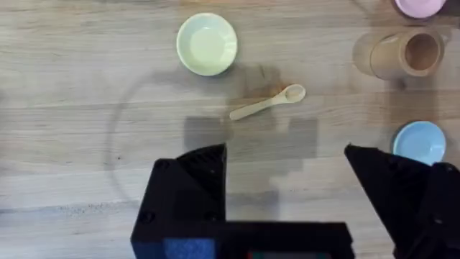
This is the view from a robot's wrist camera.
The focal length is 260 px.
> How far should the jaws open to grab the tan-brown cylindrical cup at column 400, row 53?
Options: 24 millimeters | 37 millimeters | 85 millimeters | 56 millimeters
56 millimeters
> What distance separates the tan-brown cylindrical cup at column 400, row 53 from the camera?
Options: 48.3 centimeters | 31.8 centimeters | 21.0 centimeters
31.8 centimeters
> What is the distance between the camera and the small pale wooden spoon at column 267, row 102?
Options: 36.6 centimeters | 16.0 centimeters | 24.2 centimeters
36.6 centimeters
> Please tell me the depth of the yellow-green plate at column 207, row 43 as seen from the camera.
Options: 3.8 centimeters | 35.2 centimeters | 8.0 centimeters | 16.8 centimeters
35.2 centimeters
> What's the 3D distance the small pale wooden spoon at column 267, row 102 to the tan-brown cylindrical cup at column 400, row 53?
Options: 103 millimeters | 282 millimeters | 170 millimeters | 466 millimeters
170 millimeters
